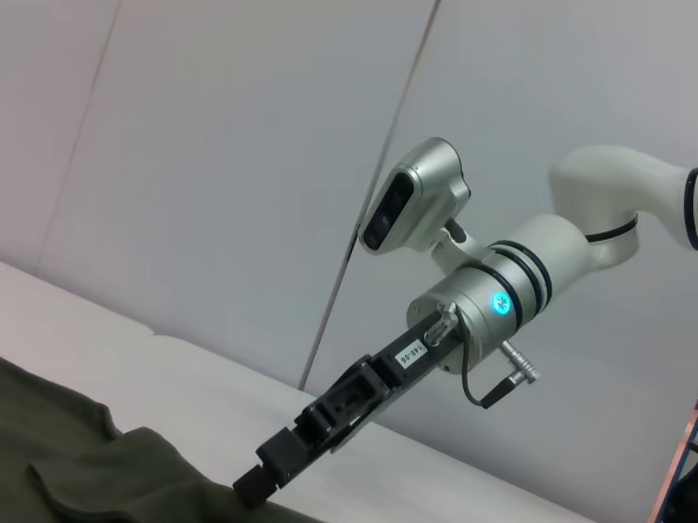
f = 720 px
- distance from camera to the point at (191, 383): 727 millimetres.
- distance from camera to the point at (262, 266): 865 millimetres.
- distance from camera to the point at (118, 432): 519 millimetres.
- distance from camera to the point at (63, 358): 666 millimetres.
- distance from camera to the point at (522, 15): 798 millimetres.
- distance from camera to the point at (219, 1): 889 millimetres.
